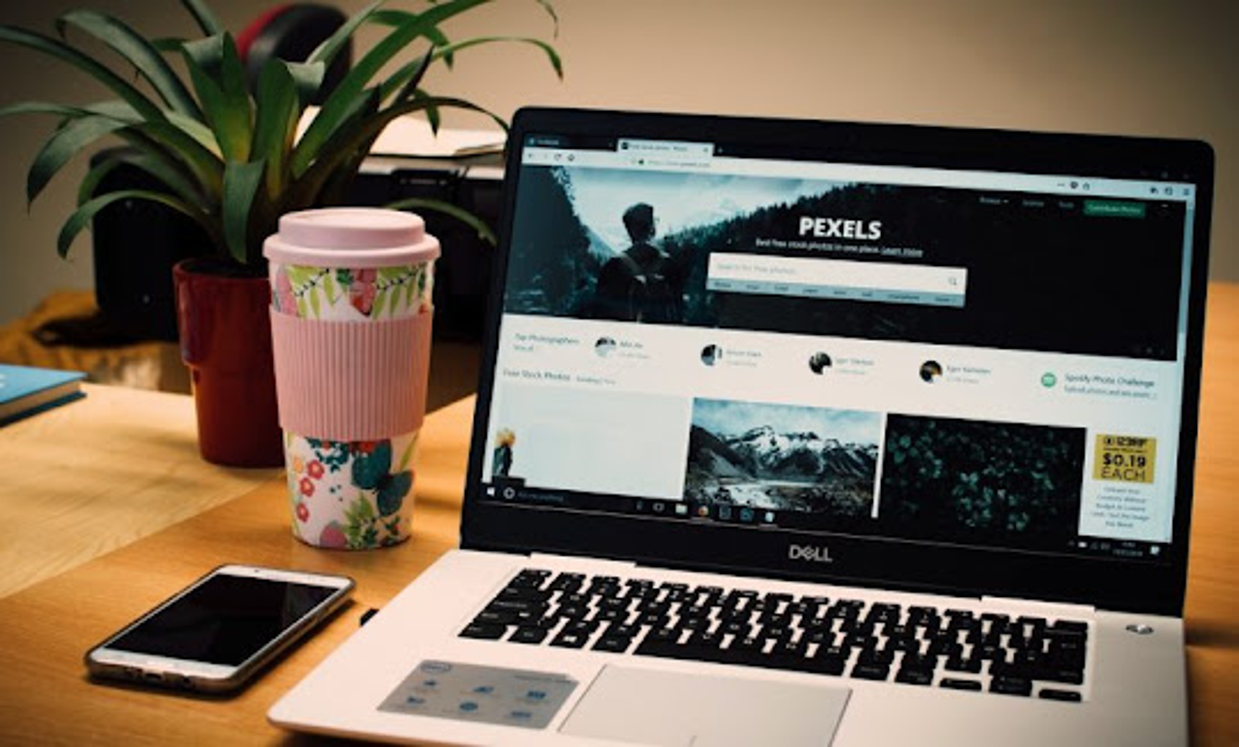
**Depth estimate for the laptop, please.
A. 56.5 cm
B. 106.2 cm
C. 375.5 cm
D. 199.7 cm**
B. 106.2 cm

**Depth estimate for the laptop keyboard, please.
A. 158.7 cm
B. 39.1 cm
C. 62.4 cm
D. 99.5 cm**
D. 99.5 cm

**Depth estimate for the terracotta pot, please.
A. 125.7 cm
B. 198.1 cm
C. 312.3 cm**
A. 125.7 cm

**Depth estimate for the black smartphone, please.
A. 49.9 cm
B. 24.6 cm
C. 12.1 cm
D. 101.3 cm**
D. 101.3 cm

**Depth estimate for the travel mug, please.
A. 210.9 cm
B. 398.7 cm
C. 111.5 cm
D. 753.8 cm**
C. 111.5 cm

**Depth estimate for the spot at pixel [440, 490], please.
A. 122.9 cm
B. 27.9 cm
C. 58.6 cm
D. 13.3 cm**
A. 122.9 cm

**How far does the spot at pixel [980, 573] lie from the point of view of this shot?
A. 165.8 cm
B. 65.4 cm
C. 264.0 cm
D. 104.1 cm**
D. 104.1 cm

